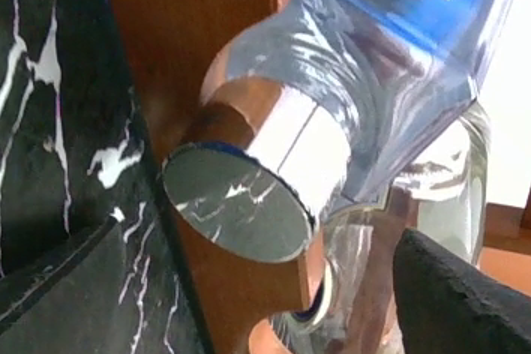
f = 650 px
[request] From the camera's view, which side of the metallic cap at (x=257, y=165) should I push, right or left, to slide it toward the blue bottle at (x=345, y=78)?
[reply] Left
[request] Suppose a calibration error shifted a marker from the blue bottle at (x=345, y=78) to the metallic cap at (x=257, y=165). In which direction is the shift, right or left?
[reply] Left
